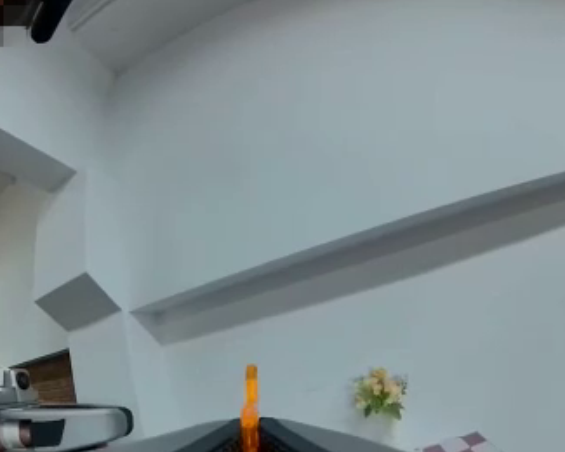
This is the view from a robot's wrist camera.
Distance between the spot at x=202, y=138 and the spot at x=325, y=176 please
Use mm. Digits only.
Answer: 549
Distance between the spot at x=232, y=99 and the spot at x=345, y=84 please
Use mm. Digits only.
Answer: 462
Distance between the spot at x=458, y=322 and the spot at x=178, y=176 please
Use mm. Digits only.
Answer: 1161
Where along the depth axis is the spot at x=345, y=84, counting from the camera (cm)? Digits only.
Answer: 100.1
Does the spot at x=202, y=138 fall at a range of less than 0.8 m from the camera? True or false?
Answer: false
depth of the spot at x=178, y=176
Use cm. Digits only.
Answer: 103.7
